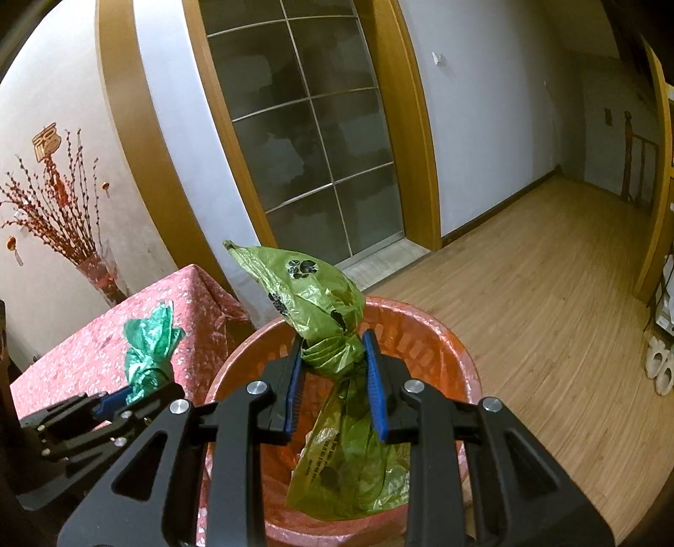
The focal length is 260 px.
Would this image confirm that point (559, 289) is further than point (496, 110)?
No

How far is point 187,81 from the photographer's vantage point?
2.220 ft

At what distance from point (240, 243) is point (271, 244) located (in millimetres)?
137

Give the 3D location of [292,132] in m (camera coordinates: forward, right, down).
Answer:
(1.277, -0.240, -0.786)

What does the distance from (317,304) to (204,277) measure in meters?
0.531

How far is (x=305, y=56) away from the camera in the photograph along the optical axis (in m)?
1.109

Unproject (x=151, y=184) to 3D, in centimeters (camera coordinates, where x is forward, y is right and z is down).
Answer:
(75.7, -69.6, -33.8)

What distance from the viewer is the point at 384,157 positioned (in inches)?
64.46

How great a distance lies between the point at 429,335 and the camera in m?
0.259

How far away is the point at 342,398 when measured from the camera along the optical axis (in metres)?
0.104

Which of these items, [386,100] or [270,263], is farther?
[386,100]

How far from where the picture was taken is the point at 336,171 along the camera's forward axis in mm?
1508

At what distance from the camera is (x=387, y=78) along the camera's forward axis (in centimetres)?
129.5

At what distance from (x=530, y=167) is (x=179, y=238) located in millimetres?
3531

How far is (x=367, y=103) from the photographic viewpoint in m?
1.416

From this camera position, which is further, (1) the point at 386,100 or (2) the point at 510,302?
(1) the point at 386,100

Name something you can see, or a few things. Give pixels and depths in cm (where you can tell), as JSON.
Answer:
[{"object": "glass door", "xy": [311, 139]}, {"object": "green bag", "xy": [147, 354]}, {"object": "basket", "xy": [442, 337], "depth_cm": 24.0}]

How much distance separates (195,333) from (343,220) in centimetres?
140.7
